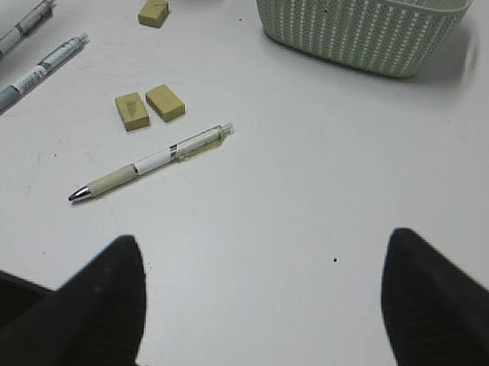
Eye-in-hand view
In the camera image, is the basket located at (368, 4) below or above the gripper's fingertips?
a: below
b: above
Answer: b
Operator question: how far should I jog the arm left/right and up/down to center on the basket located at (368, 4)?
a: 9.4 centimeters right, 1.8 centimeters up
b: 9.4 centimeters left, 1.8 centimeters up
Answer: a
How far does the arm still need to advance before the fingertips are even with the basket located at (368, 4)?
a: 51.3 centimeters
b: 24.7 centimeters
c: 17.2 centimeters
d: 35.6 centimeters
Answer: d
